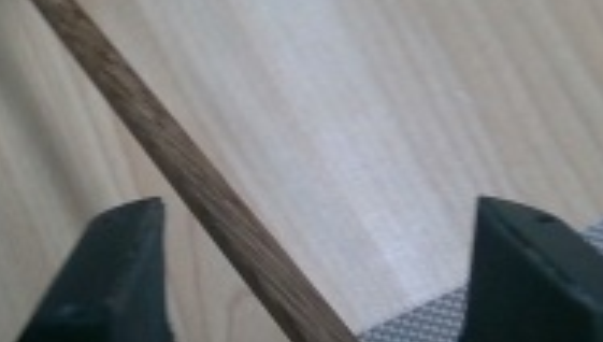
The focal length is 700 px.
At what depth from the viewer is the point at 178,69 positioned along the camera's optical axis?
0.598 ft

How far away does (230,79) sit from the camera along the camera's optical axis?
183 millimetres

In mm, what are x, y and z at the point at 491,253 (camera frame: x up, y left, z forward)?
(-11, -25, 95)

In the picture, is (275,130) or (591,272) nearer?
(591,272)

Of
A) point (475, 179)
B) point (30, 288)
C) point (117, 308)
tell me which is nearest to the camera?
point (117, 308)

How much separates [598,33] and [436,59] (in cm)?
4.7

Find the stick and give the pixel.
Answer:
(220, 214)

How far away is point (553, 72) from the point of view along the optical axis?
0.195 metres

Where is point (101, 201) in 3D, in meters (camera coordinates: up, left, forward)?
(-0.008, 0.049, 0.170)

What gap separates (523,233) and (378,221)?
0.088 meters

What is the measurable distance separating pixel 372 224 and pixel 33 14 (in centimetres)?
10.3

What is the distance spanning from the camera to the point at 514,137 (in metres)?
0.189

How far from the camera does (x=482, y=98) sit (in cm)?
19.1

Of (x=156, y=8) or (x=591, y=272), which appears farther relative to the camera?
(x=156, y=8)

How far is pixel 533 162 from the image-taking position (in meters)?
0.187

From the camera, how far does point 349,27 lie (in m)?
0.192

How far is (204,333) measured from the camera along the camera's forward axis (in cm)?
16.4

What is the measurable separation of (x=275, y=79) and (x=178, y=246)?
0.051m
